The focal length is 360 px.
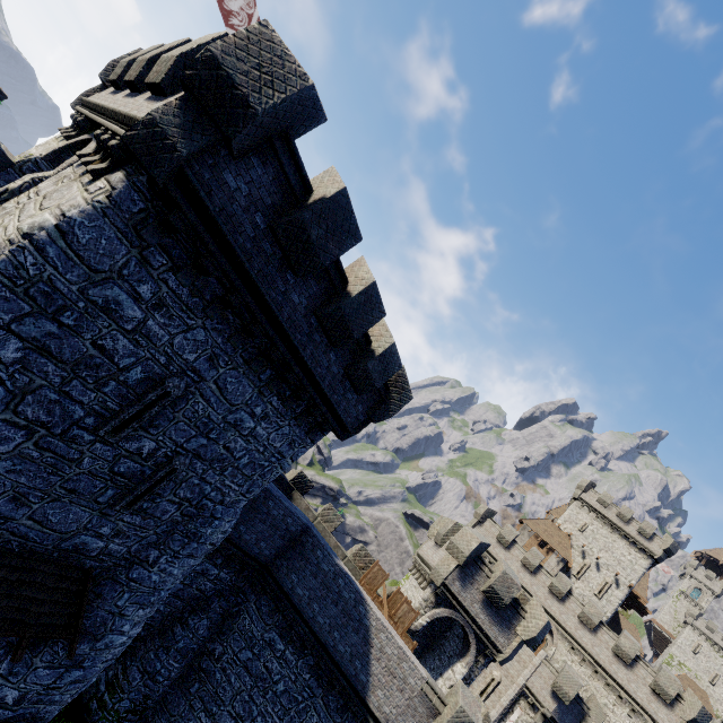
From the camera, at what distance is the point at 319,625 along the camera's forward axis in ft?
53.6

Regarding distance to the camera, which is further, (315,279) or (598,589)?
(598,589)

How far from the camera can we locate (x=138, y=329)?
757 cm

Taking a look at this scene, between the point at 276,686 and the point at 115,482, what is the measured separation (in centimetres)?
1350

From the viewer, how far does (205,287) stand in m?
7.97

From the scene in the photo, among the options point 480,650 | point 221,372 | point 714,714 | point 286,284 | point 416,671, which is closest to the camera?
point 286,284

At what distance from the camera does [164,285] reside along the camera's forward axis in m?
7.45

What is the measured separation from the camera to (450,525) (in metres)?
24.0

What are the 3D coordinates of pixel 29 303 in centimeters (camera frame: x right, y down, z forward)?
(-576, -101, 628)

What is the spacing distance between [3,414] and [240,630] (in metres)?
14.9

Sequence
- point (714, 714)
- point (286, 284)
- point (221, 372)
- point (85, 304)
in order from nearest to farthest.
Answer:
1. point (85, 304)
2. point (286, 284)
3. point (221, 372)
4. point (714, 714)

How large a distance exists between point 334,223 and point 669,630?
11039cm

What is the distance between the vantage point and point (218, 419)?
1004 centimetres

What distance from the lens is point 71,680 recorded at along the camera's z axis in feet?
33.6

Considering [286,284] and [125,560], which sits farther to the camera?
[125,560]

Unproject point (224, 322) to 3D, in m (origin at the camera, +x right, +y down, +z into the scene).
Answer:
(-3.29, -0.93, 8.67)

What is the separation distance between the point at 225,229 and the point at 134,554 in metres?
9.87

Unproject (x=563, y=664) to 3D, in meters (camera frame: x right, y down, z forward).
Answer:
(17.75, 26.71, 31.83)

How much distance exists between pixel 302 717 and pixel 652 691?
103 feet

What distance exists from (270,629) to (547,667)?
2546 cm

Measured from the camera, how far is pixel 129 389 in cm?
809

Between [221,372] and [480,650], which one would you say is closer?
[221,372]

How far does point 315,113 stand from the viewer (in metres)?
7.06
